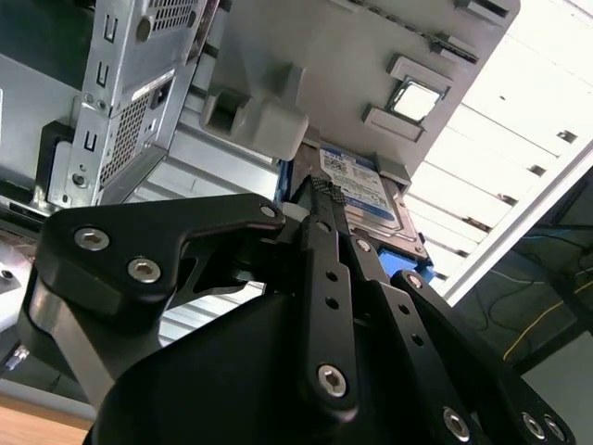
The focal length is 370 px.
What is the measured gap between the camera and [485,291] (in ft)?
4.989

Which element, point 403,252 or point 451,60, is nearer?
point 403,252

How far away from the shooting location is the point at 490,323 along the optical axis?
1.607m

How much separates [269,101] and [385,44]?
0.159 meters

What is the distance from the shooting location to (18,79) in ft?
0.626

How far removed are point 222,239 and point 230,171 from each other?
0.297m

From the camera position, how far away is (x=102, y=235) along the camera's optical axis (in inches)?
2.94

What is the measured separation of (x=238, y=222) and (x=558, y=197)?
1.352 ft

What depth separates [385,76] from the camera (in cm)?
32.4

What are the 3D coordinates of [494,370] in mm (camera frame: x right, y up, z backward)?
(49, -37, -89)

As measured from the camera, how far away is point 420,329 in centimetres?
8.8

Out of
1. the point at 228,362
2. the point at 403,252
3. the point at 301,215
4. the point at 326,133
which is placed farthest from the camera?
the point at 326,133

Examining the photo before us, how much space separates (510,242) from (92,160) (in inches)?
16.78

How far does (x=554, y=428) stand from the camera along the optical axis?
7.8cm

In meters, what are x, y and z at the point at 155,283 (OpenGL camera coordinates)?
(-0.027, -0.012, -0.070)

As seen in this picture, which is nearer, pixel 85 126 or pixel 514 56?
pixel 85 126

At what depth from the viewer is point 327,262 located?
101mm

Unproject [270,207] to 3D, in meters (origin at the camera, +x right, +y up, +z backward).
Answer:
(-0.008, 0.004, -0.120)

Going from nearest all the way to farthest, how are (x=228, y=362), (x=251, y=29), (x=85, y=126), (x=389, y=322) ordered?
1. (x=228, y=362)
2. (x=389, y=322)
3. (x=85, y=126)
4. (x=251, y=29)

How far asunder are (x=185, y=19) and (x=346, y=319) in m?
0.231

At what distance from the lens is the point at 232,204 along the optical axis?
0.109 metres

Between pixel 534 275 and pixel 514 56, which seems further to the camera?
pixel 534 275

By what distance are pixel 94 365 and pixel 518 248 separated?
158.4 cm
